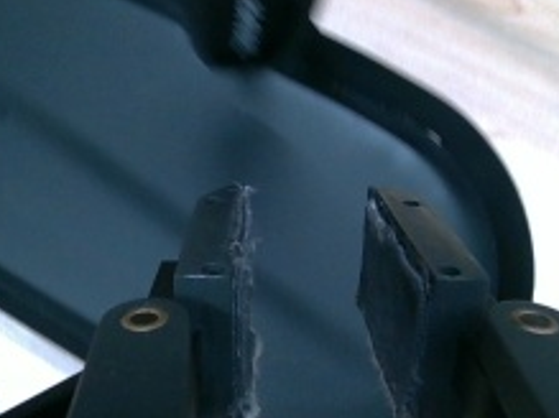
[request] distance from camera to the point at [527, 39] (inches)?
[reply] around 10.2 in
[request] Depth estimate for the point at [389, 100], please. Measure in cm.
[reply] around 23.9 cm
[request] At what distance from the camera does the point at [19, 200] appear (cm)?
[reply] around 23.3 cm
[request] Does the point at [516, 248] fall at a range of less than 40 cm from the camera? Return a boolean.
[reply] true
